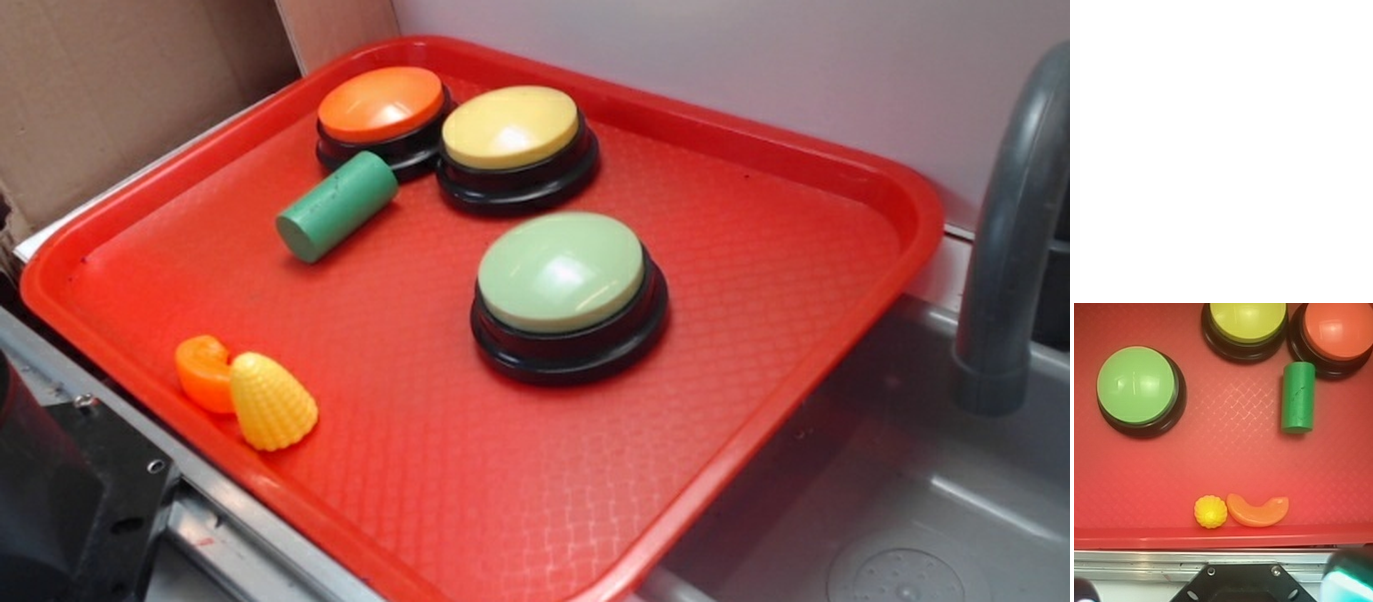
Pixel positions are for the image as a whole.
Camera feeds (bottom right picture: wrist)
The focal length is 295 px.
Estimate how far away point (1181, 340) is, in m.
0.29
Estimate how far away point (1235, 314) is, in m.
0.26
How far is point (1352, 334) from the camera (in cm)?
26.0
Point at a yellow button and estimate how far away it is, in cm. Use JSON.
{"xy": [1248, 307], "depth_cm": 26.0}
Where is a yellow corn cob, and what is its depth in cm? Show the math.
Pixel: (1211, 512)
Edge pixels: (1194, 511), (1227, 511)
Apparent size = 1227 - 1194 = 33 px
Real size ≈ 3.0 cm
Depth = focal length × real size / apparent size = 295 × 3.0 / 33 = 26.8 cm
